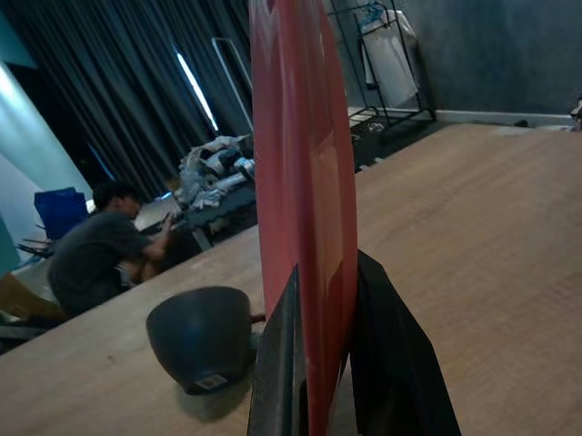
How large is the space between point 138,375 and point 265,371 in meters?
0.37

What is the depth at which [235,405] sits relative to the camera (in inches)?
11.43

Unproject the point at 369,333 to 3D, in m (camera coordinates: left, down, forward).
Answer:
(-0.015, 0.024, 0.072)

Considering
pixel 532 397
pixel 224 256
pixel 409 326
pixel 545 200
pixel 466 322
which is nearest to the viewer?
pixel 409 326

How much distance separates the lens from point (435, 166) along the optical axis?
1.737 feet

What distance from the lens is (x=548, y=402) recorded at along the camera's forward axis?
0.20 m

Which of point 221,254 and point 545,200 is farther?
point 221,254

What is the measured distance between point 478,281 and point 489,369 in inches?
3.37

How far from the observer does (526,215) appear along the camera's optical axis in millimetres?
349

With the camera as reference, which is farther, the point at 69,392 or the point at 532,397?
the point at 69,392

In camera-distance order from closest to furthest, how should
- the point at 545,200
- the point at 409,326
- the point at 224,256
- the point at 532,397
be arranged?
the point at 409,326, the point at 532,397, the point at 545,200, the point at 224,256

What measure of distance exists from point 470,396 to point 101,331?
477mm

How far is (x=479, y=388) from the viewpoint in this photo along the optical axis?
22.1 centimetres

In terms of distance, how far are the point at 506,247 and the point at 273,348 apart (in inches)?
12.36

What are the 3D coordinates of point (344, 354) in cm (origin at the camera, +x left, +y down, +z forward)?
(-1.1, 3.0, 7.7)

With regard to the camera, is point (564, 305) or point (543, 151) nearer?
point (564, 305)

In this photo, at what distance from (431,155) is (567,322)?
0.37 m

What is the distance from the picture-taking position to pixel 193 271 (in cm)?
56.4

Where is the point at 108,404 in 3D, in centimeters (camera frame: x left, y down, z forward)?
(17.9, 18.8, 35.6)

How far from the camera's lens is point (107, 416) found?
34.1 centimetres

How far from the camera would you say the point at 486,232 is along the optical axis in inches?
13.80

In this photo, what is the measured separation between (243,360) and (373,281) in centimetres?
23.3

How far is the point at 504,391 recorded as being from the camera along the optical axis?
0.21m
